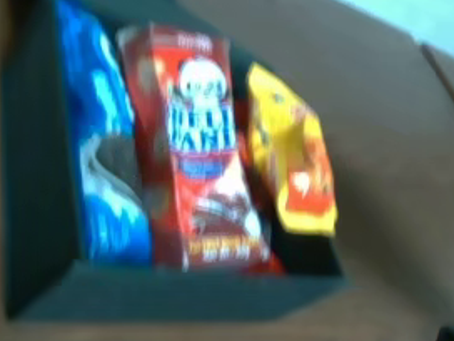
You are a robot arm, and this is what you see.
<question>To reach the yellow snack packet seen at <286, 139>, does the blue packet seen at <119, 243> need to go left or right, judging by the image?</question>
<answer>right</answer>
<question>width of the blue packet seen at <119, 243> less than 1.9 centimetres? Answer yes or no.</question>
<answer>no</answer>
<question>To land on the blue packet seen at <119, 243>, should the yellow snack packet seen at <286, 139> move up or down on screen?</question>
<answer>down</answer>
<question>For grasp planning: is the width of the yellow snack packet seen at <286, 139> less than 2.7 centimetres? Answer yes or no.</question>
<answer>no</answer>
